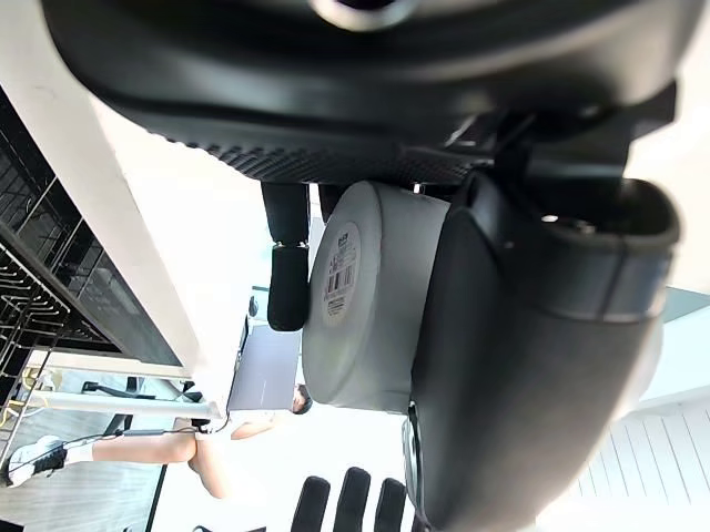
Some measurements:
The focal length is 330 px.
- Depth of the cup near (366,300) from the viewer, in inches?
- 3.0 inches.
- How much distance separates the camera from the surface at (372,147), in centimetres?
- 5.7 centimetres.
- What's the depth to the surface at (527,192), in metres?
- 0.045 metres.
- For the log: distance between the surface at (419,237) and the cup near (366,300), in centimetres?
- 2.0 centimetres.
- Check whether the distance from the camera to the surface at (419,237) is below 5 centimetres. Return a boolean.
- False
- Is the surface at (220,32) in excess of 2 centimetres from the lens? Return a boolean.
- True
